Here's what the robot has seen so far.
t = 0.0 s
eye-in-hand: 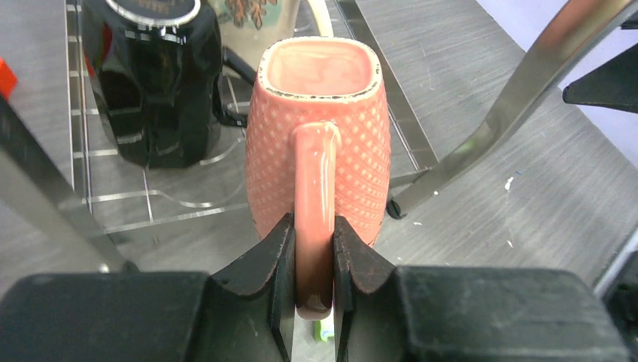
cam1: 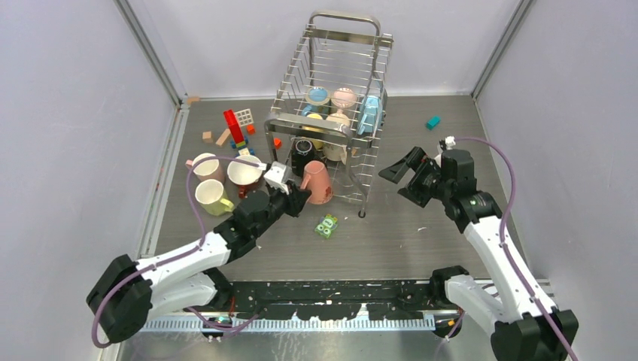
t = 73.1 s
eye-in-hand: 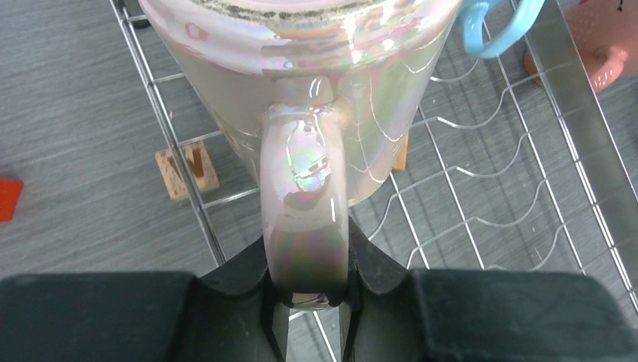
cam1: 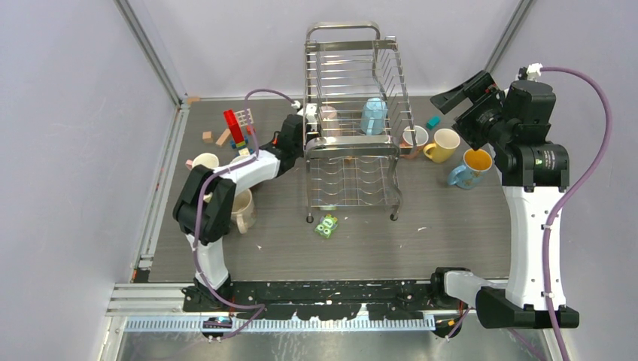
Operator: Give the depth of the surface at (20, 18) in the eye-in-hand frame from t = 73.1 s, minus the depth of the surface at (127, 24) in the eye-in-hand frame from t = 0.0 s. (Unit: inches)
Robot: 2 in
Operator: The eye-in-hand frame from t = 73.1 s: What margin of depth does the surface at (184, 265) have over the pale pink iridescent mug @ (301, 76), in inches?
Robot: 6 in
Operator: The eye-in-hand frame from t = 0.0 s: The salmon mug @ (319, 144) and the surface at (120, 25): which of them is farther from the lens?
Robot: the surface at (120, 25)
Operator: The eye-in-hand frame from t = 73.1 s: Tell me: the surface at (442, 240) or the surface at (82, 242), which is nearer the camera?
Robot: the surface at (82, 242)
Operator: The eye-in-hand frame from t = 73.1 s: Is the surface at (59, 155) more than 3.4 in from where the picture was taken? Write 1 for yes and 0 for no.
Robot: 1
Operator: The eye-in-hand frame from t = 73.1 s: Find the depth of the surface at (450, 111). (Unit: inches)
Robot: 11 in
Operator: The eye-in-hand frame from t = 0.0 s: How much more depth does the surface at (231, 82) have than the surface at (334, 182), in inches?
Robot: 8 in
